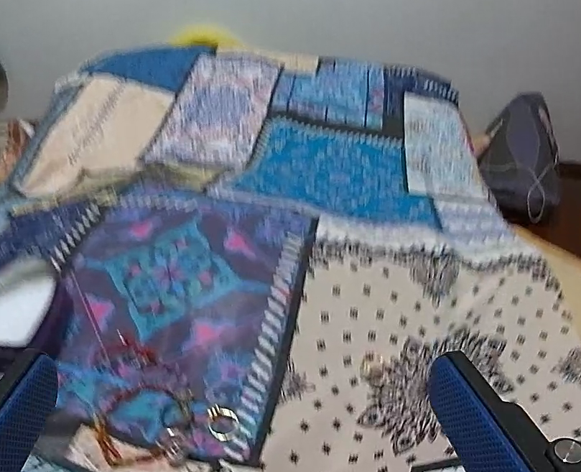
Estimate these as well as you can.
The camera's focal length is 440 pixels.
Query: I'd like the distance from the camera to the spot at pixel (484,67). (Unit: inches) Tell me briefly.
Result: Around 55.4 inches.
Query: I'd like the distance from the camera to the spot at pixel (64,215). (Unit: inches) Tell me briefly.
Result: Around 15.5 inches.
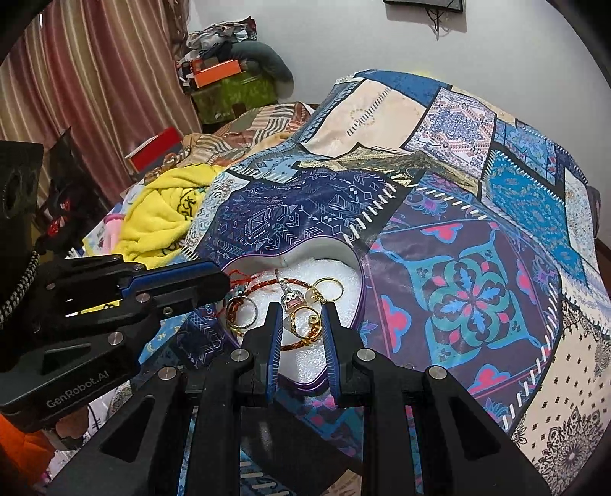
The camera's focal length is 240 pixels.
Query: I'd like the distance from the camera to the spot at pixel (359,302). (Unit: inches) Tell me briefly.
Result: Around 5.1 inches.
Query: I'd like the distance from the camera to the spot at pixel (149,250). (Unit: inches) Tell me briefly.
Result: Around 13.7 inches.
